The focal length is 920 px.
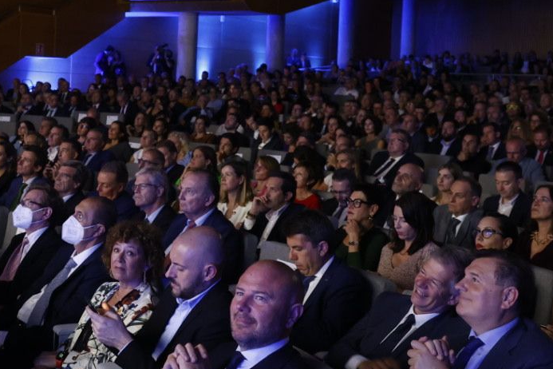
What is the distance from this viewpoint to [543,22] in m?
17.5

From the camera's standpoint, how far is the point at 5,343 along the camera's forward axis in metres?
2.90

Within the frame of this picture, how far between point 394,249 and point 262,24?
1439 cm

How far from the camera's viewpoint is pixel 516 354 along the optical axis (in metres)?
2.09

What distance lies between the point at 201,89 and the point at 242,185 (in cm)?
669

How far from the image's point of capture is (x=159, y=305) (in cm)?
254

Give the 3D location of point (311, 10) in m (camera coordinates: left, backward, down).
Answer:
(-0.68, -18.01, -3.40)

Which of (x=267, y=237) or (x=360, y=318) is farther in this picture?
(x=267, y=237)

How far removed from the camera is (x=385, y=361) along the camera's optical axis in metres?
2.43

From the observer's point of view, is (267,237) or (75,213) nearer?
(75,213)

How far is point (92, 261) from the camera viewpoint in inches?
119

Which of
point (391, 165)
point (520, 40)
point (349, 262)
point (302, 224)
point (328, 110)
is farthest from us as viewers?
point (520, 40)

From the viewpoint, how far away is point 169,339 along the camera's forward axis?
7.79 feet

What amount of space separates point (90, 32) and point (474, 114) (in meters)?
7.33

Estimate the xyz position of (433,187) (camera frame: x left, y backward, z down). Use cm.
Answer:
(-90, -551, 1)

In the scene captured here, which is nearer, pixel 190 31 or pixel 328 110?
pixel 328 110

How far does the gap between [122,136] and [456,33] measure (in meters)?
12.6

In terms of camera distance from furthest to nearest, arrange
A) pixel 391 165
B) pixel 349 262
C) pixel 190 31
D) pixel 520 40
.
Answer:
1. pixel 520 40
2. pixel 190 31
3. pixel 391 165
4. pixel 349 262

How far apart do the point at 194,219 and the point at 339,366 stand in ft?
3.58

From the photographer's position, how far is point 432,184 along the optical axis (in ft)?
18.9

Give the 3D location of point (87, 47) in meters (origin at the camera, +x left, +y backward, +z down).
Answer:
(3.06, -14.56, -2.22)

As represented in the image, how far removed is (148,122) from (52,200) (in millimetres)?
4511

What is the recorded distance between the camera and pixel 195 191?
3.49 m
